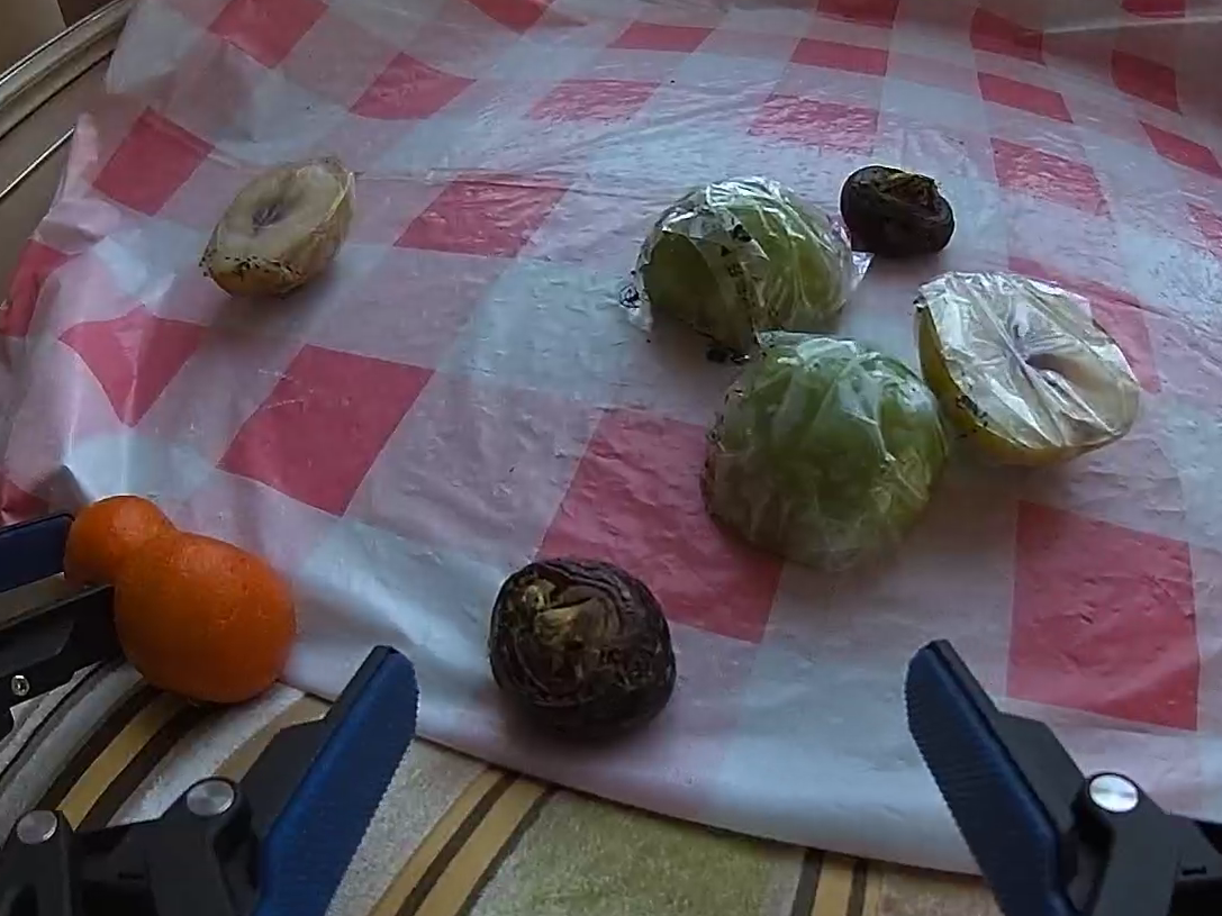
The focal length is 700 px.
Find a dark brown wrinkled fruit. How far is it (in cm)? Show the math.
Location: (582, 646)
Edges: (489, 648), (671, 648)
Size in the image = 671 − 489 = 182 px
Actual size ≈ 3.7 cm
Distance = focal length × actual size ÷ size in the image = 700 × 3.7 ÷ 182 = 14.2 cm
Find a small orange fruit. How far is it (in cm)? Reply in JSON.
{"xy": [107, 529], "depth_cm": 13.8}
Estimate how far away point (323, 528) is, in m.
0.172
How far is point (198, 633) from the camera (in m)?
0.122
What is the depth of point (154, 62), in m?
0.264
